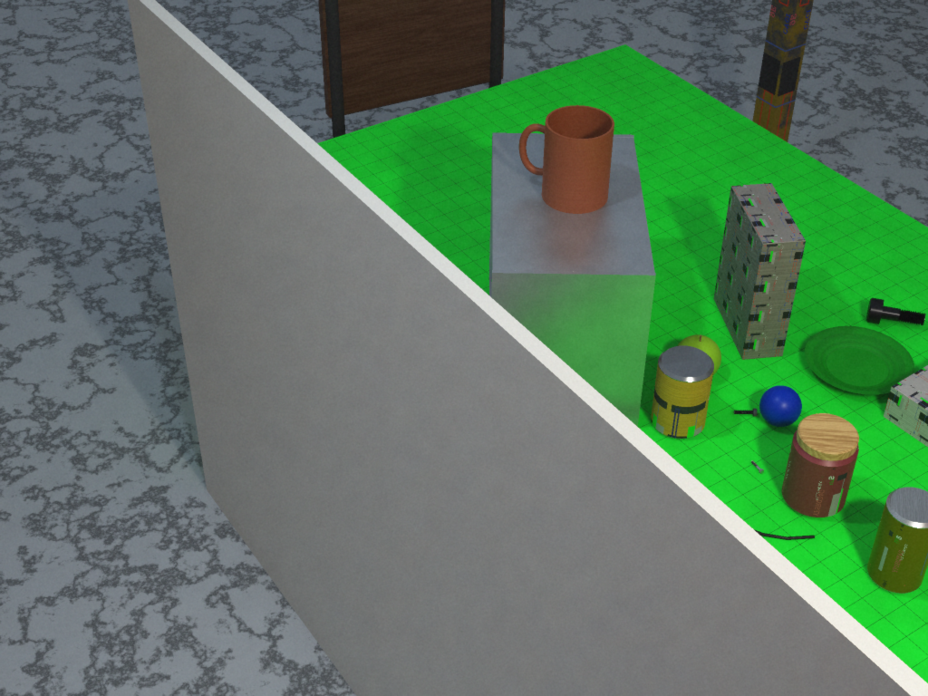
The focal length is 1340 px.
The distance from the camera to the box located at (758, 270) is 1.9 m.
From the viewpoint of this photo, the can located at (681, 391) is 1.8 m away.
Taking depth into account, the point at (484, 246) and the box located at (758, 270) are 0.5 m apart.
